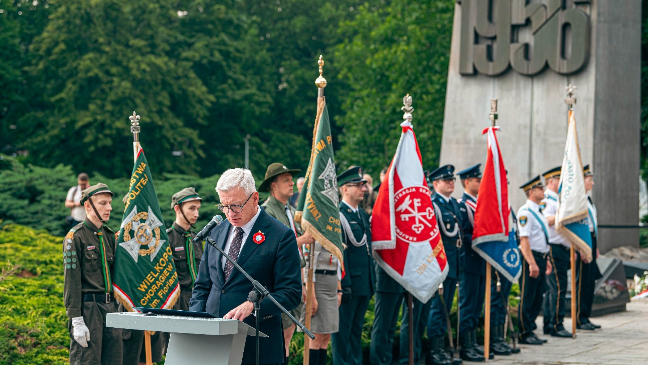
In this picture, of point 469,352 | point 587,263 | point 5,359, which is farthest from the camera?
point 587,263

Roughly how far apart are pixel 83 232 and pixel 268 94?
2425 inches

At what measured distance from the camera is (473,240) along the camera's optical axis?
19.2 meters

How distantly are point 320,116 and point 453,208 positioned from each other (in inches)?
144

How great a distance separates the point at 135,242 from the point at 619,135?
24284 mm

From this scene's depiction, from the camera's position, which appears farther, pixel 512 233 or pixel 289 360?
pixel 512 233

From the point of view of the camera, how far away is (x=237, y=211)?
9.16 m

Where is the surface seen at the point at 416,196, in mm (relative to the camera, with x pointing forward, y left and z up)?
(17015, -937, -141)

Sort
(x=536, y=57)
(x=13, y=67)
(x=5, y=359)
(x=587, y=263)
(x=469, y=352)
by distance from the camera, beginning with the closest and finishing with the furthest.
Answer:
(x=5, y=359), (x=469, y=352), (x=587, y=263), (x=536, y=57), (x=13, y=67)

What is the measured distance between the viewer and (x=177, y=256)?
15.2 meters

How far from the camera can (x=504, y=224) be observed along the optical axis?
1928cm

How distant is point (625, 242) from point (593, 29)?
4993 mm

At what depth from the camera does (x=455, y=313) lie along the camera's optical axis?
2106cm

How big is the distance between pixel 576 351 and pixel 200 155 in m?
44.7

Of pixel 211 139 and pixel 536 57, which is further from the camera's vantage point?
pixel 211 139

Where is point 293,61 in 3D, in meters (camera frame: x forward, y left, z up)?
(79.69, 1.46, 5.74)

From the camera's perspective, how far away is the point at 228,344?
8.41 metres

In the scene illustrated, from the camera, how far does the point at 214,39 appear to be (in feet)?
220

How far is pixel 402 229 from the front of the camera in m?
17.0

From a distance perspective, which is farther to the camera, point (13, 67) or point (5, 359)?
point (13, 67)

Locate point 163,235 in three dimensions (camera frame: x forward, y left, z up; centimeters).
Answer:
(1434, 136, -45)

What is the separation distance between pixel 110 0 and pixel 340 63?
1435 cm

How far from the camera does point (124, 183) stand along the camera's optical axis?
43.5m
